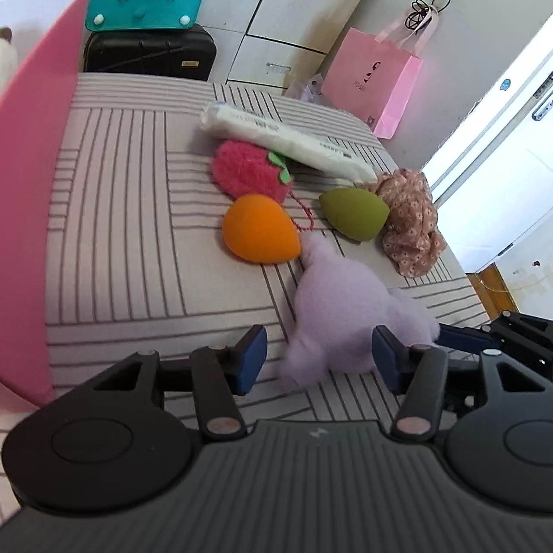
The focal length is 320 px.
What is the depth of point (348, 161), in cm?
22.7
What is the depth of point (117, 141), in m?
0.197
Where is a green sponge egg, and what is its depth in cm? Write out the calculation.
Pixel: (353, 213)
Edges: (321, 193), (382, 228)
Apparent span = sqrt((382 - 321)^2 + (228 - 193)^2) = 70 px
Real span: about 5.3 cm
Distance = focal length * real span / apparent span = 320 * 5.3 / 70 = 24.2 cm
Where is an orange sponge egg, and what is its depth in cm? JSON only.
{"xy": [259, 229], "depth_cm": 17.5}
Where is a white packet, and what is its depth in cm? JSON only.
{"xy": [284, 139], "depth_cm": 20.7}
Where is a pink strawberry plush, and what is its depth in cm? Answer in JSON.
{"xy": [247, 170], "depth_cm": 19.9}
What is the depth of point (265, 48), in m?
0.910
